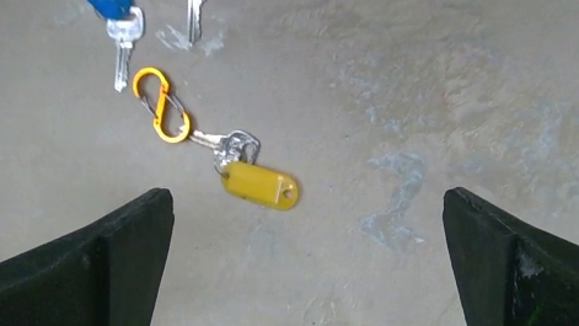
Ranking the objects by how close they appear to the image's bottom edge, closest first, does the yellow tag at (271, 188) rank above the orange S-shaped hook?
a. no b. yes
b
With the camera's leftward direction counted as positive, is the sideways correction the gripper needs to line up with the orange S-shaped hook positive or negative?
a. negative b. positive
b
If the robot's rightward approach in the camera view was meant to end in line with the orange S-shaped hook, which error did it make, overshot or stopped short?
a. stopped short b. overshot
b
